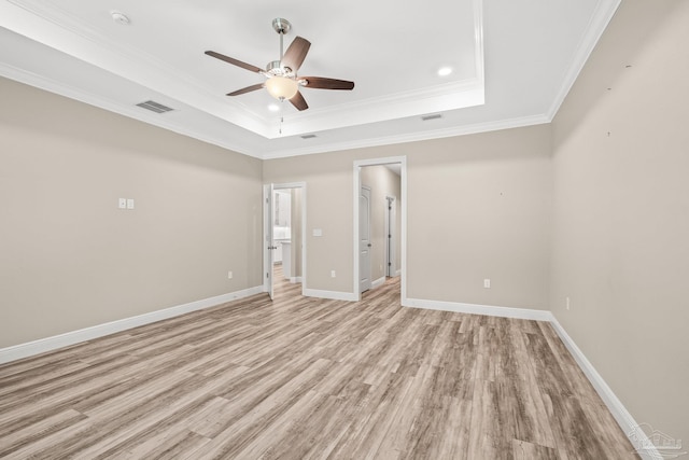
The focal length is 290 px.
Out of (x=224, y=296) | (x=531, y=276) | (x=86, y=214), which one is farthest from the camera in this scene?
(x=224, y=296)

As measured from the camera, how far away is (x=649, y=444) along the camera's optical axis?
1.58 metres

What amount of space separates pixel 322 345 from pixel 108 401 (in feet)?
6.28

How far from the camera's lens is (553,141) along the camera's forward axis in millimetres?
4012

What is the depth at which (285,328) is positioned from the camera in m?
3.93

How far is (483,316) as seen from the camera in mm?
4434

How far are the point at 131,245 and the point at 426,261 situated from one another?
14.4 feet

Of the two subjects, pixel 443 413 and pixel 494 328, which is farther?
pixel 494 328

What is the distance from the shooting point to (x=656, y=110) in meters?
1.60

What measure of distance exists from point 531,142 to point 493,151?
1.62ft

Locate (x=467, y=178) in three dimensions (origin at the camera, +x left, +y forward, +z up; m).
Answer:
(-1.95, 4.62, 0.82)

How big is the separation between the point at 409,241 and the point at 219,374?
3425 mm

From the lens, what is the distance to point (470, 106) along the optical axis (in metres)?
3.83

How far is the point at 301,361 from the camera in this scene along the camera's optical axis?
9.62ft

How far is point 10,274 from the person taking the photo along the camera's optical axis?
293 cm

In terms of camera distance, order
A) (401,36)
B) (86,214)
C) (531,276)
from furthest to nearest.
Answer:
(531,276) > (86,214) > (401,36)

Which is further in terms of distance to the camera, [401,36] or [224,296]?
[224,296]

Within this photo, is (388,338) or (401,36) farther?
(388,338)

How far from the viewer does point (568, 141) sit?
10.6 ft

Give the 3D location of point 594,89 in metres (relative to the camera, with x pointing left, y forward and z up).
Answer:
(-2.13, 2.48, 1.19)

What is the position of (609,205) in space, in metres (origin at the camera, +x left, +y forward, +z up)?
(-1.98, 2.17, 0.18)

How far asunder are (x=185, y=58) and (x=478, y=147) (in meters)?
4.14

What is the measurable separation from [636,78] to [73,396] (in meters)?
4.56
